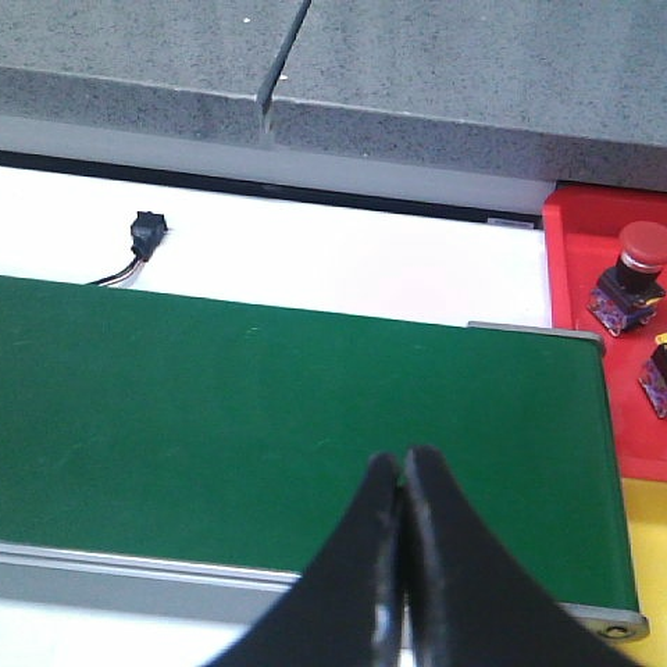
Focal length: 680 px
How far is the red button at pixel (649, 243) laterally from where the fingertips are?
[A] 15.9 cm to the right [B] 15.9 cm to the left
[A]
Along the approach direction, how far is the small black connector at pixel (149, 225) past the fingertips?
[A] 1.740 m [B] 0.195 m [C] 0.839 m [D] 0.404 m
[D]
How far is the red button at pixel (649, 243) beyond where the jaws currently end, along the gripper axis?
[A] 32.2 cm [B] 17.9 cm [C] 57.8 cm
[A]
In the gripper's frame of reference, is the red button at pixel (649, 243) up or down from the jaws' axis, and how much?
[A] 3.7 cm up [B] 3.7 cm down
[B]
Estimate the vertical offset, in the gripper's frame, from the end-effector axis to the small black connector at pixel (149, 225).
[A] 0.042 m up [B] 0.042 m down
[B]
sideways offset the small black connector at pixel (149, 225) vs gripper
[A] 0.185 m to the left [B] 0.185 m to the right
[A]
